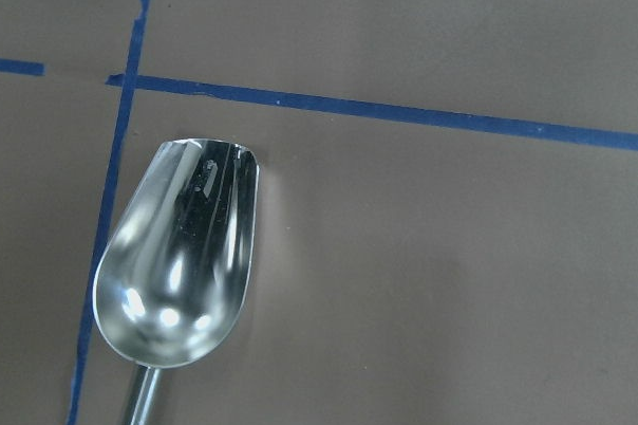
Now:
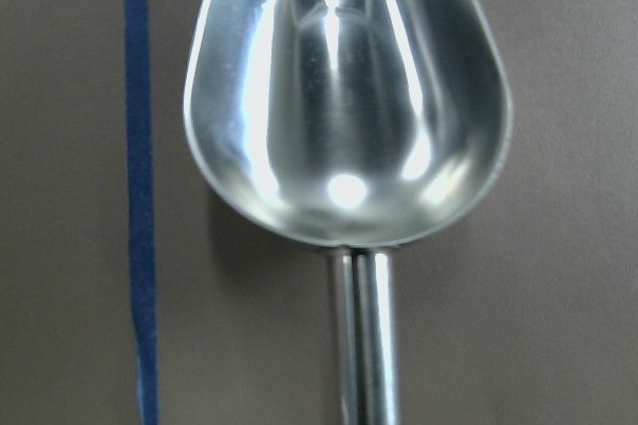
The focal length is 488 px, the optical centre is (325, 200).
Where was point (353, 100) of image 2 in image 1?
[193, 273]
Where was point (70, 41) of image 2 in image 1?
[77, 188]
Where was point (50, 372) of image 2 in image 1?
[36, 358]
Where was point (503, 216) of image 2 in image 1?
[271, 348]
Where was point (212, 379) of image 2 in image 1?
[108, 386]
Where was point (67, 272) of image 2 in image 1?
[53, 311]
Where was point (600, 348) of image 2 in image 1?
out of view
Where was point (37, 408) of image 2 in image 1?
[28, 374]
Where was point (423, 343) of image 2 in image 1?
[211, 401]
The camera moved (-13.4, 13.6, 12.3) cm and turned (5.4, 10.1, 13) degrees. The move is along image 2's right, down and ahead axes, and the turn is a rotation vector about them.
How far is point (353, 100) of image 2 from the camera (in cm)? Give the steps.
Match in image 1: (193, 273)
Lens distortion: small
Without the rotation = (193, 273) rotated by (-5.4, -10.1, -13) degrees = (119, 368)
Parallax in y = 368 - 100 = 268 px
Pixels from centre = 368 - 200 = 168 px
Depth = (focal length * move down - pixels from centre * move ahead) / parallax = (488 * 13.6 - 168 * 12.3) / 268 = (6636.8 - 2066.4) / 268 = 4570.4 / 268 = 17.1 cm
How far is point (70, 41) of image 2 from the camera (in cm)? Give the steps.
Match in image 1: (77, 188)
Lens distortion: small
Without the rotation = (77, 188) rotated by (-5.4, -10.1, -13) degrees = (-35, 309)
Parallax in y = 309 - 41 = 268 px
Pixels from centre = 309 - 200 = 109 px
Depth = (focal length * move down - pixels from centre * move ahead) / parallax = (488 * 13.6 - 109 * 12.3) / 268 = (6636.8 - 1340.7) / 268 = 5296.1 / 268 = 19.8 cm
